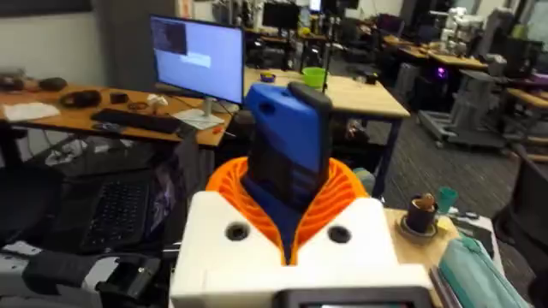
The z-distance from the camera to pixel (501, 109) is 4.03 metres.
Between pixel (291, 18) and pixel (309, 73), the object deeper in the scene is pixel (291, 18).
The camera's distance to pixel (265, 79) is greater than its distance to pixel (89, 198) by 1.86 metres.
